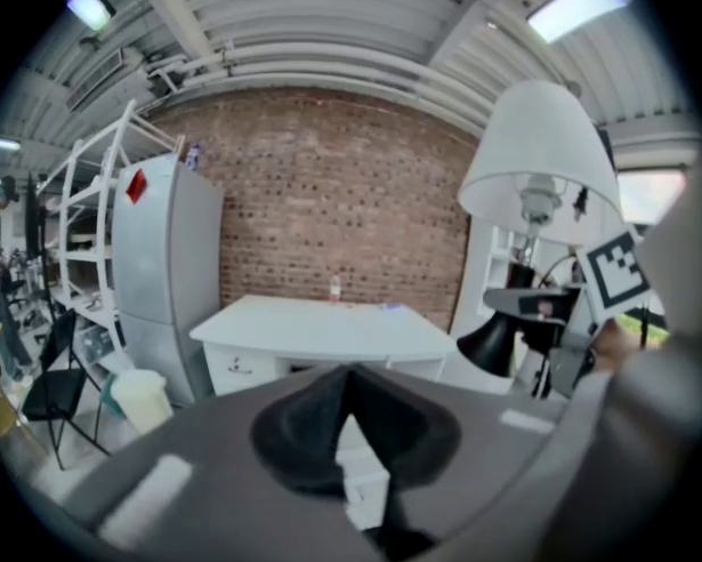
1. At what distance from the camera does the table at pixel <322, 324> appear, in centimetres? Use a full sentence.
The table at pixel <322, 324> lies at roughly 84.5 cm from the camera.
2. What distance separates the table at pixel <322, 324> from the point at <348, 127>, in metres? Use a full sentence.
Measured in 3D, the distance from the table at pixel <322, 324> to the point at <348, 127> is 1.485 m.
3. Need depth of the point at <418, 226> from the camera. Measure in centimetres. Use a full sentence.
Seen from the camera, the point at <418, 226> lies at a depth of 134.2 cm.
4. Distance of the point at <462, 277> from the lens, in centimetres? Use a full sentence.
From the lens, the point at <462, 277> is about 150.1 cm away.
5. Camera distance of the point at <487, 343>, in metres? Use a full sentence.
Looking through the camera, the point at <487, 343> is about 0.187 m away.
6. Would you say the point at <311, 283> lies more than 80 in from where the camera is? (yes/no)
No.
